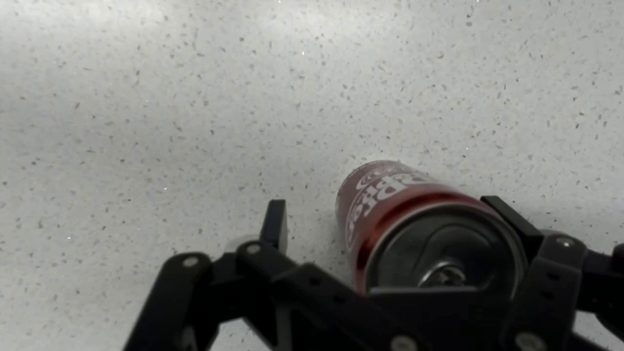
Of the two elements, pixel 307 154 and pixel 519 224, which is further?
pixel 307 154

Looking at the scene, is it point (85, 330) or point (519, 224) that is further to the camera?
point (85, 330)

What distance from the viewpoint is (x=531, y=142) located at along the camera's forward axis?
214mm

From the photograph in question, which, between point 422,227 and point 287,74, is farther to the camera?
point 287,74

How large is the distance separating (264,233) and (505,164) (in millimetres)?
161

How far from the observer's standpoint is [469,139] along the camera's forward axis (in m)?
0.21

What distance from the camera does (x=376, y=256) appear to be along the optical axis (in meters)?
0.14

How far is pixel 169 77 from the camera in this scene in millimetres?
199

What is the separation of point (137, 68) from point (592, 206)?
0.28 m

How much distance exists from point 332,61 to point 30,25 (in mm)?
164

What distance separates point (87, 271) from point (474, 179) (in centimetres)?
23.8

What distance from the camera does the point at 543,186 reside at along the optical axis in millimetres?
218

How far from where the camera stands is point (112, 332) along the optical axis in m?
0.22

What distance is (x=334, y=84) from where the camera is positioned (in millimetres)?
204

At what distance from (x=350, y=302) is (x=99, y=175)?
0.18m

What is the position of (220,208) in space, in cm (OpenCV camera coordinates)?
(-5.6, 1.9, 21.1)

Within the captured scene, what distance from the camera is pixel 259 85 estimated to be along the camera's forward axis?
0.662 ft

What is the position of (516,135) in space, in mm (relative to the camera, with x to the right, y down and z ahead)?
(120, -24, 213)

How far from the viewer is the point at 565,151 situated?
0.21 meters

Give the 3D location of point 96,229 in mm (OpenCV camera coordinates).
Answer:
(-128, 31, 210)

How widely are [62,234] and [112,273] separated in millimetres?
36
